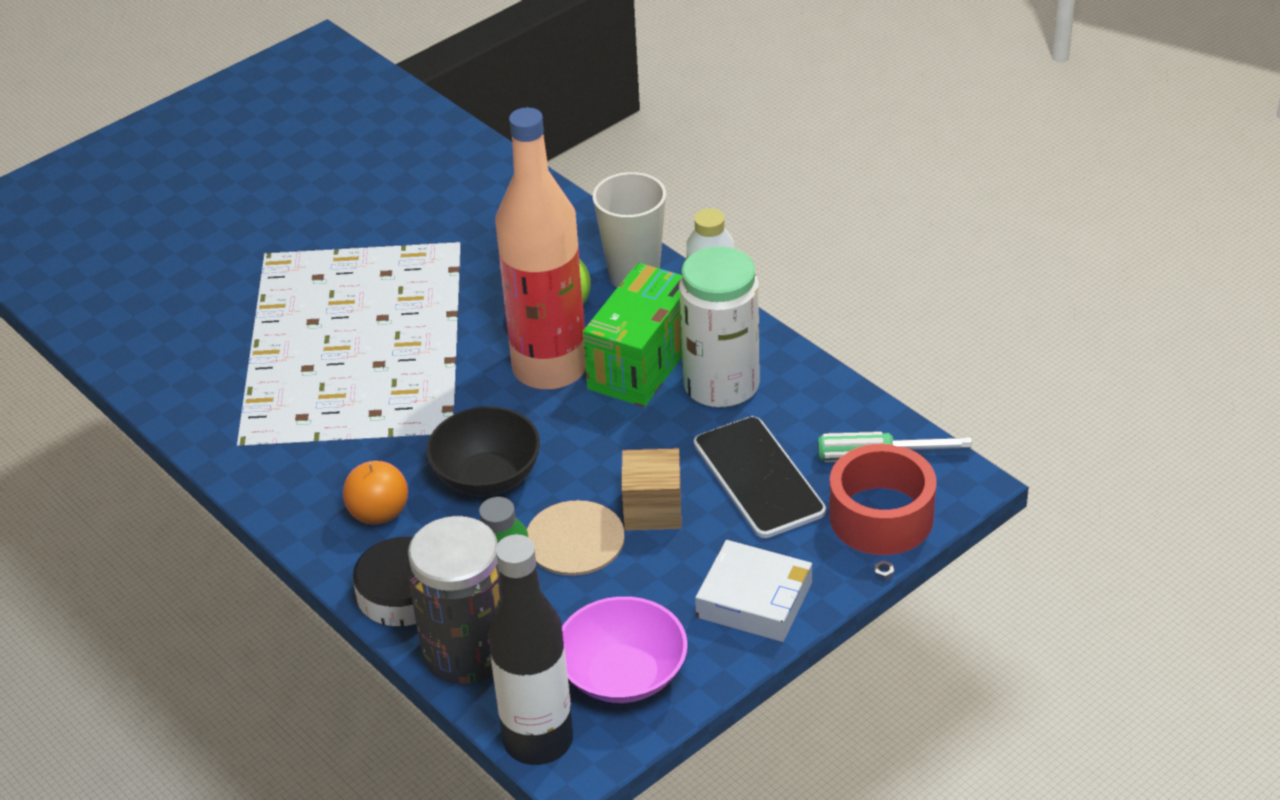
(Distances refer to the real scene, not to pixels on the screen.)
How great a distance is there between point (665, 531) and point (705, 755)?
0.667 meters

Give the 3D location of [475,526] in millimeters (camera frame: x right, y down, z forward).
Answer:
(-139, 107, 1858)

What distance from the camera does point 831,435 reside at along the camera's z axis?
6.821ft

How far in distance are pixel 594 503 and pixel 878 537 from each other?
0.882ft

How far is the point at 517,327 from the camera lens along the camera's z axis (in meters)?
2.138

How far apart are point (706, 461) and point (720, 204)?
136.7 cm

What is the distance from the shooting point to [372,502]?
2.016m

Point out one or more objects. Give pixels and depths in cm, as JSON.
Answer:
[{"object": "block", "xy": [651, 489], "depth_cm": 199.7}]

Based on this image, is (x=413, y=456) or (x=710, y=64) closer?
(x=413, y=456)

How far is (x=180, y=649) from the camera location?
2782 millimetres

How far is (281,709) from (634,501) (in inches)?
34.23

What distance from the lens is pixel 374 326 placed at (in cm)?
226.2

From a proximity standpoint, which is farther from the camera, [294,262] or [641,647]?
[294,262]

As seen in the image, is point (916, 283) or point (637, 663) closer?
point (637, 663)

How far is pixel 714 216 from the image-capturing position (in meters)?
2.198

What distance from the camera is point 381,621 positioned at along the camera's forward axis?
1.953 meters

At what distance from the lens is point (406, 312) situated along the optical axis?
7.469 ft

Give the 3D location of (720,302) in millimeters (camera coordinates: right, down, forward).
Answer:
(75, -91, 2058)
